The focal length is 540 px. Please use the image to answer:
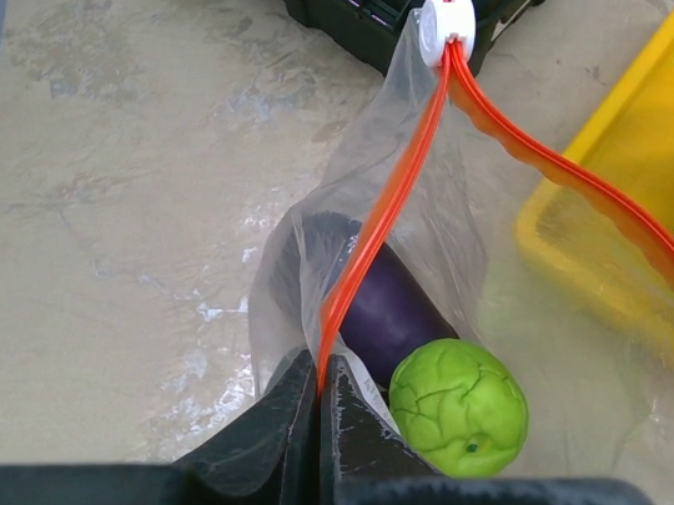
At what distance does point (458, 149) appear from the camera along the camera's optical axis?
389 millimetres

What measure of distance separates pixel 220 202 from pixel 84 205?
10.5 cm

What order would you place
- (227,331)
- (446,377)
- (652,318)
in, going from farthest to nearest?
(227,331), (652,318), (446,377)

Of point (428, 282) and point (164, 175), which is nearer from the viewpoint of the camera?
point (428, 282)

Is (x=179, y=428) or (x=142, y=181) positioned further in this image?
(x=142, y=181)

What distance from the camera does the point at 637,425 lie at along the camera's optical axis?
1.060 ft

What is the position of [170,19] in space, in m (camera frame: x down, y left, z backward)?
(-0.191, 0.136, -0.450)

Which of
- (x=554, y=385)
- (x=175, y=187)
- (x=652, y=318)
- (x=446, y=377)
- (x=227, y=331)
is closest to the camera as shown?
(x=446, y=377)

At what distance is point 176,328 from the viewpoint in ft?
1.227

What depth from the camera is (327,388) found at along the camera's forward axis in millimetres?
113

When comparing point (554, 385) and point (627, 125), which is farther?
point (627, 125)

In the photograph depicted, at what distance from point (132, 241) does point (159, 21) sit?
189 mm

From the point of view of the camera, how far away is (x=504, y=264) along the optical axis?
14.14 inches

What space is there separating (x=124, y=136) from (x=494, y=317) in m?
0.308

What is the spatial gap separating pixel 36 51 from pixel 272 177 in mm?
235

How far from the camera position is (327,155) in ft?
1.315

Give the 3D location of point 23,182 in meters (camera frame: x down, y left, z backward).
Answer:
(-0.053, 0.241, -0.419)

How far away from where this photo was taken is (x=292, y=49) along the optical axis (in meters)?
0.430

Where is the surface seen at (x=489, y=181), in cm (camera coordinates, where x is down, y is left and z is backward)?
(-5.0, -10.8, -37.9)

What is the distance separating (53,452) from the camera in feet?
1.175

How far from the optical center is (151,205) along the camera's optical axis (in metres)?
0.403

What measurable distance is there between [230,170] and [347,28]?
0.430ft

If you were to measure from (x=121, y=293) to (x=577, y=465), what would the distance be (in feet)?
1.064
